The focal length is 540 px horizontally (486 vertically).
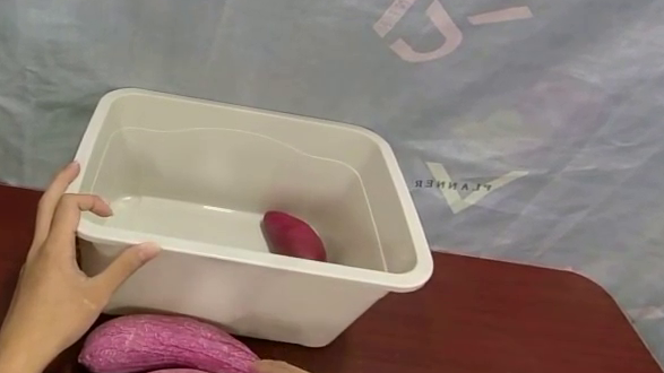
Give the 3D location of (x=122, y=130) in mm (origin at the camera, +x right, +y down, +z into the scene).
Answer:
(-233, -66, 575)

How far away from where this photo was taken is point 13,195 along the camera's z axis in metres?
0.61

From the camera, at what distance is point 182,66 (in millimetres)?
533

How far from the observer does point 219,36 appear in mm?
500

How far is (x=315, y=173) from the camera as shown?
2.163 ft

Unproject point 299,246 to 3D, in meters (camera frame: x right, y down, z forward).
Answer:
(-0.039, 0.077, 0.652)

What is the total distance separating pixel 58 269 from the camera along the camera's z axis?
0.37 metres

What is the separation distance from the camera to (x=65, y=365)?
0.49 m

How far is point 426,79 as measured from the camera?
0.57m

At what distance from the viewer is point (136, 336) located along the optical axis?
482mm

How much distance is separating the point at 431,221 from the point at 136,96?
0.40 m

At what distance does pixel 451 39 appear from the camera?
1.715ft

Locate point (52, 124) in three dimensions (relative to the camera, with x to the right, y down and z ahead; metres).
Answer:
(-0.311, -0.072, 0.554)

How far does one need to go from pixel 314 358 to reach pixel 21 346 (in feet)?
1.07

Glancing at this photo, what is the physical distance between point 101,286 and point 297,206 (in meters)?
0.35
